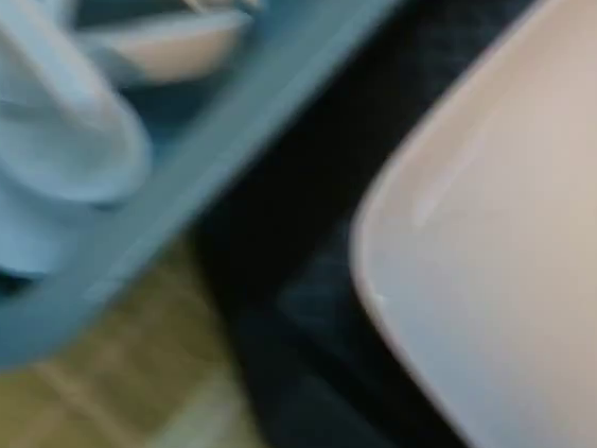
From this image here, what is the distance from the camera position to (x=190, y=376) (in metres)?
0.303

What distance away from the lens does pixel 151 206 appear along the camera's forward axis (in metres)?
0.224

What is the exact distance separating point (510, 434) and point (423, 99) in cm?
11.3

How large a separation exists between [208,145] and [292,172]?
3.36 inches

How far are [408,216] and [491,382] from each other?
0.058 m

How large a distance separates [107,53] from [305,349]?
11.1 cm

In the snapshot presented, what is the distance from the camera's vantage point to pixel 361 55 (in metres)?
0.323

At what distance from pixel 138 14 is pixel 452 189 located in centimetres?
11.9

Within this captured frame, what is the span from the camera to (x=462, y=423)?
285 millimetres

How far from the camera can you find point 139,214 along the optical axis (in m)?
0.224

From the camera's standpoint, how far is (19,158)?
0.983 feet

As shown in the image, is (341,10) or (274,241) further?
(274,241)

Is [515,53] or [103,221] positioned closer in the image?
[103,221]

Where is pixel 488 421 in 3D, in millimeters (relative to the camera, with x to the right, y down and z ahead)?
(57, 60, 286)

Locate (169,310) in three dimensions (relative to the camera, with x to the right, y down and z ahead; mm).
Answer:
(-41, 28, 309)

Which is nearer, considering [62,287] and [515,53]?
[62,287]

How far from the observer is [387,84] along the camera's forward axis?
0.322 m

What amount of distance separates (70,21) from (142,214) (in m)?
0.116

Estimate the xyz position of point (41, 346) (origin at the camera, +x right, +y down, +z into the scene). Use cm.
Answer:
(-5.7, 2.7, 21.5)

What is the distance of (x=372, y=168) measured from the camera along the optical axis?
31.5 cm

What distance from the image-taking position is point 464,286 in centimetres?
30.1
